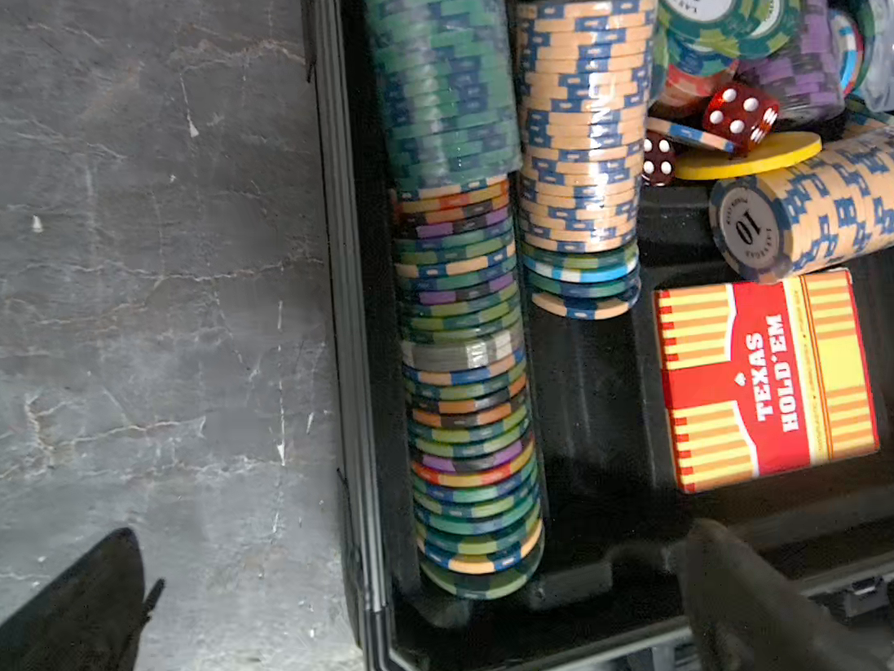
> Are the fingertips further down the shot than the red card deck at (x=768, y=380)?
Yes.
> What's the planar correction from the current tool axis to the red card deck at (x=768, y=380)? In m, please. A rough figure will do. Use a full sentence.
Aligning the claw with the red card deck at (x=768, y=380) in gripper coordinates takes 0.13 meters right and 0.04 meters down.
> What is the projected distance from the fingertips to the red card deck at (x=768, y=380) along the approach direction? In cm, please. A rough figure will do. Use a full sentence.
The gripper's remaining advance to be level with the red card deck at (x=768, y=380) is 10 centimeters.
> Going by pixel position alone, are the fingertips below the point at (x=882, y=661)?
No.
